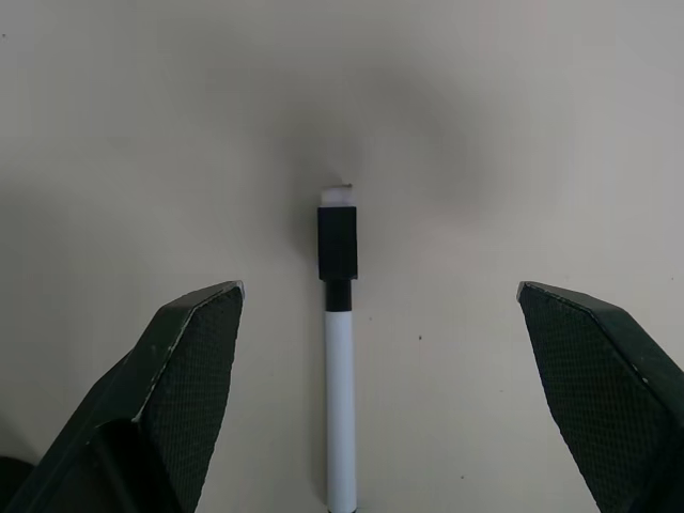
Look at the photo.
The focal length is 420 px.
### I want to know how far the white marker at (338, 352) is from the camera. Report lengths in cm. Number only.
14.0

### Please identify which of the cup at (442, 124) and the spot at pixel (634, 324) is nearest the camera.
cup not visible

